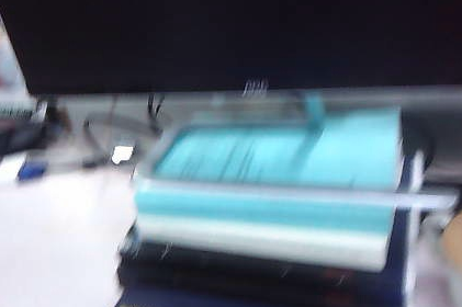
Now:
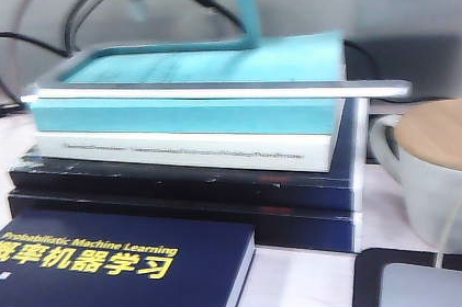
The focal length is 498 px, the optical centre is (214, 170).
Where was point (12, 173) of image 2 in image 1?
[118, 255]
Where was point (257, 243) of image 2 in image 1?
out of view
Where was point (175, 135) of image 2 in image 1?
[252, 229]
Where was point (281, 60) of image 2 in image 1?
[342, 154]
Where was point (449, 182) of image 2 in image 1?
out of view
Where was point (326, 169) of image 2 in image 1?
[381, 270]
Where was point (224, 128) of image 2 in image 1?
[294, 226]
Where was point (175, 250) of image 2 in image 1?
out of view
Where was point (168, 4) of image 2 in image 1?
hidden
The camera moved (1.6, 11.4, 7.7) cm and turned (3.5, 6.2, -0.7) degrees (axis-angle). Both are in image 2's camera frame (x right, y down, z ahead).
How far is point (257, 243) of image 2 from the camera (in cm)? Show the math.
Match in image 1: out of view, so can't triangulate
Depth by eye ≈ 37.7 cm
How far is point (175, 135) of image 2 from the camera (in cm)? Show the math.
Match in image 1: (252, 229)
Lens distortion: small
Without the rotation = (252, 229) rotated by (-3.5, -6.2, 0.7) degrees = (197, 260)
Parallax in y = 260 − 135 = 125 px
Pixels from centre = 260 − 170 = 90 px
Depth = (focal length × move down − pixels from centre × move ahead) / parallax = (498 × 11.4 − 90 × 7.7) / 125 = (5677.2 − 693) / 125 = 4984.2 / 125 = 39.9 cm
